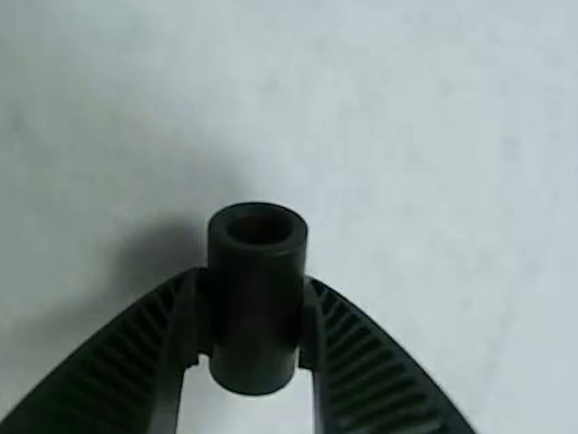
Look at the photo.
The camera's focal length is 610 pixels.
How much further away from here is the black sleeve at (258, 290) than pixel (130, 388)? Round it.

Around 0.02 metres deeper.

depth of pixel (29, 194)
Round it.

Looks like 0.13 metres.

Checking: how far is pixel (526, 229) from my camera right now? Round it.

The depth is 0.15 metres.

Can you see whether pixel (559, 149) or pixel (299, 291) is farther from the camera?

Pixel (559, 149) sits farther back.

